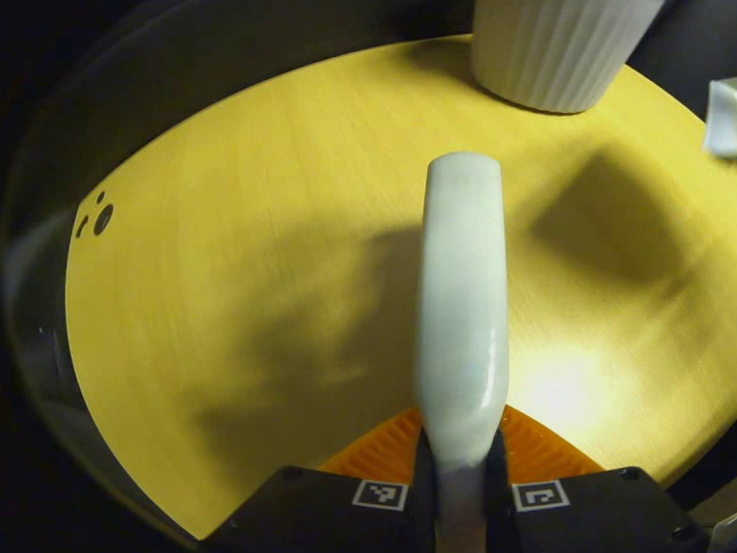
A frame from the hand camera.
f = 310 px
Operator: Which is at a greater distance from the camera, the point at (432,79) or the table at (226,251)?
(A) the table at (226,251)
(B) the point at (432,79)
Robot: B
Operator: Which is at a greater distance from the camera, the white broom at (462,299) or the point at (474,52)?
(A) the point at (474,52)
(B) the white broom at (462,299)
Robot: A
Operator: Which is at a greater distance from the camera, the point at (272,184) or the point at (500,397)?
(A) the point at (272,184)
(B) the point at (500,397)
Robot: A
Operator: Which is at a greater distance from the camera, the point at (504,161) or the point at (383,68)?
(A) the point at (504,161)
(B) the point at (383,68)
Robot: B
